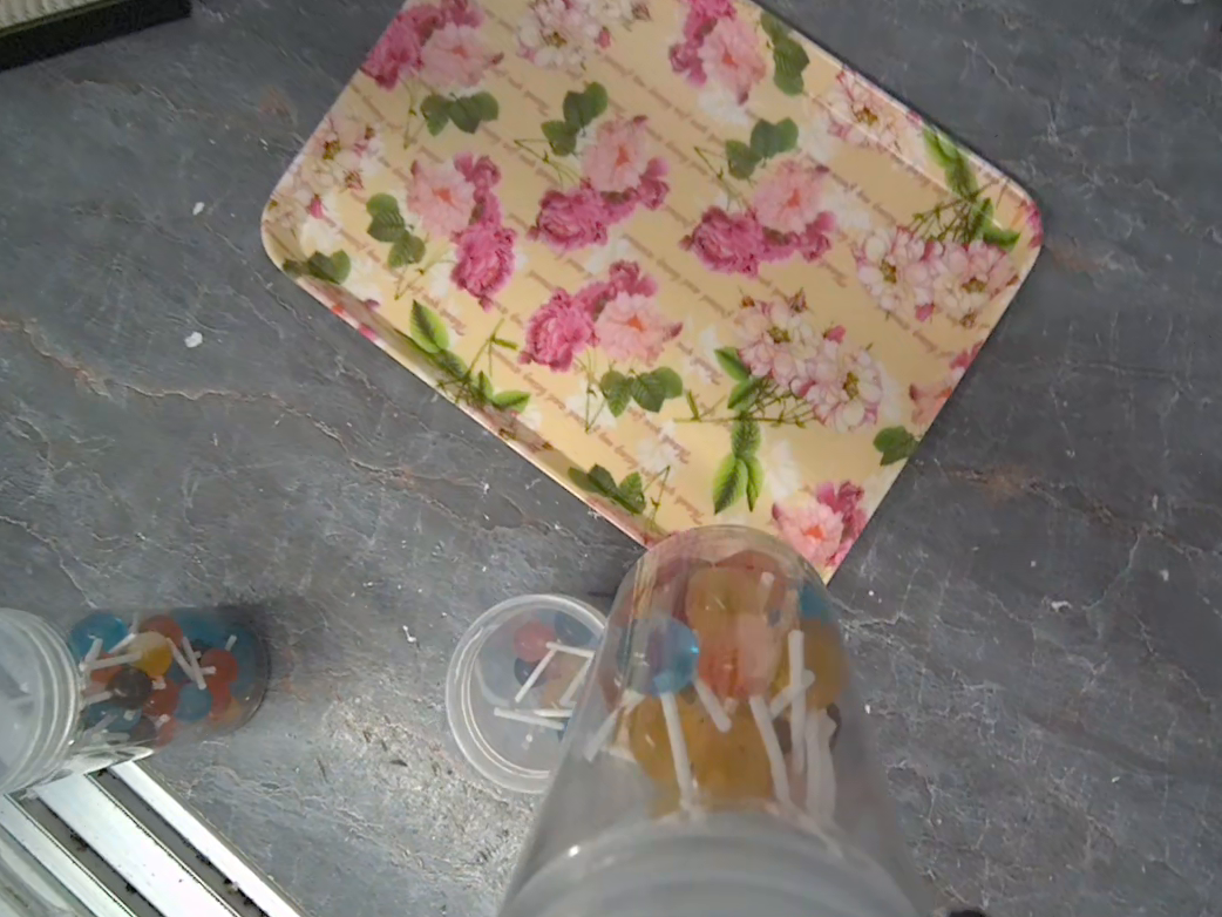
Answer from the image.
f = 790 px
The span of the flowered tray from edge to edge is thirty centimetres.
